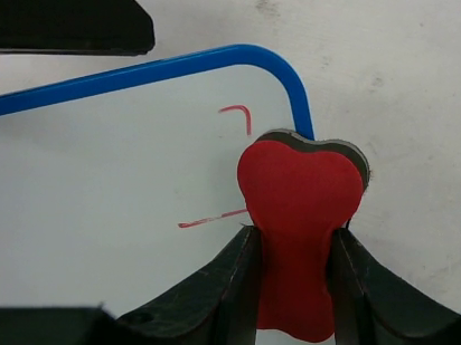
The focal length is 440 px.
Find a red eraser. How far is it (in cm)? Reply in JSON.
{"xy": [299, 187], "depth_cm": 13.2}
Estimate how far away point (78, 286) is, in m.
0.16
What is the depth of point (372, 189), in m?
0.28
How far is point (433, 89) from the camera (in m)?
0.29
